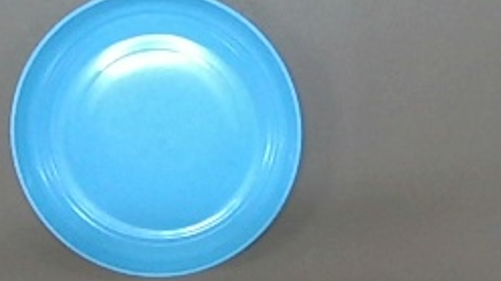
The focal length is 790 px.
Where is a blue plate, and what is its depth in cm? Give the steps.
Position in the image: (158, 132)
Edges: (11, 133), (302, 133)
Size in the image = 302 - 11 = 291 px
Actual size ≈ 19.8 cm
Distance from the camera = focal length * actual size / size in the image = 790 * 19.8 / 291 = 53.8 cm
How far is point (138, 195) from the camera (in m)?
0.556
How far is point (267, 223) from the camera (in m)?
0.544
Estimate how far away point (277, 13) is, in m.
0.544
